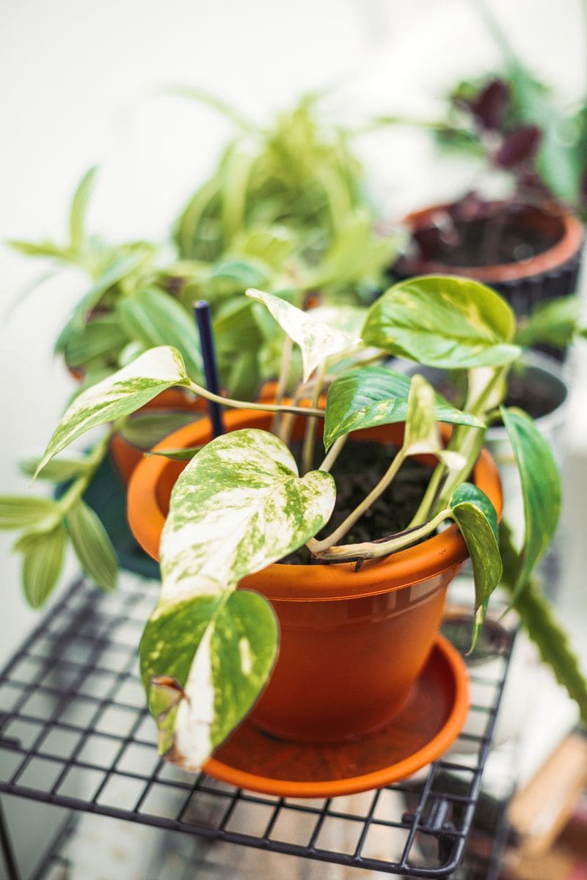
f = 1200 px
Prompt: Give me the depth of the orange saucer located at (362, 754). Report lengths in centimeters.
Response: Approximately 58.9 centimeters.

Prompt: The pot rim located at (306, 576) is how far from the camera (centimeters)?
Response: Approximately 50.6 centimeters.

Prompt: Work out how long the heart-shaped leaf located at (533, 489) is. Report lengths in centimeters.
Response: Approximately 8.6 centimeters.

